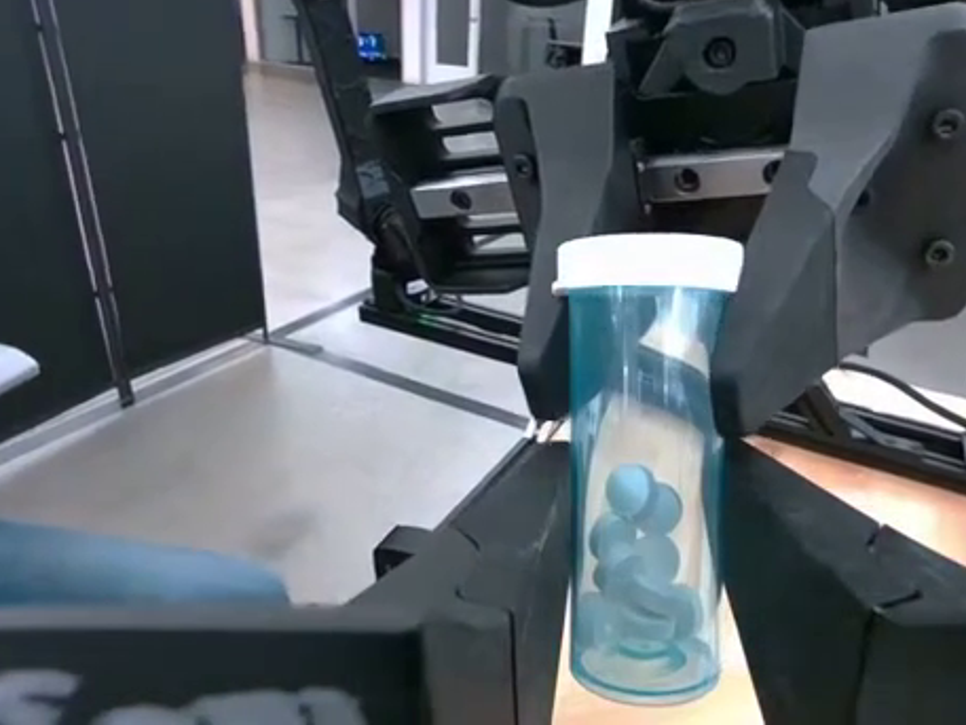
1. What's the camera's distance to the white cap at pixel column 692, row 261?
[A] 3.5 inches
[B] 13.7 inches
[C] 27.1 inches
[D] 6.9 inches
A
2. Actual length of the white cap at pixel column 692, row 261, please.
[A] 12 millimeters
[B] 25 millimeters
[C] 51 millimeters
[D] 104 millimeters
B
